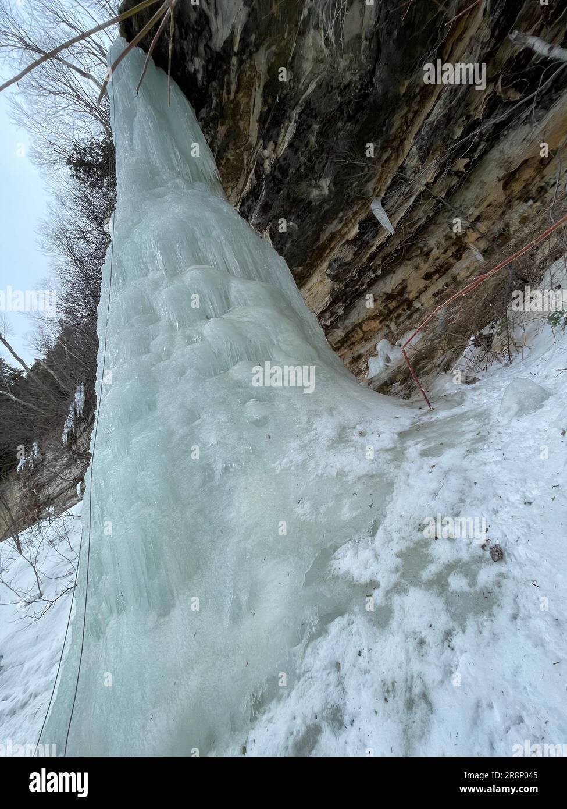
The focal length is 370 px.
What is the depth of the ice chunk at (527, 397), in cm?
172.1
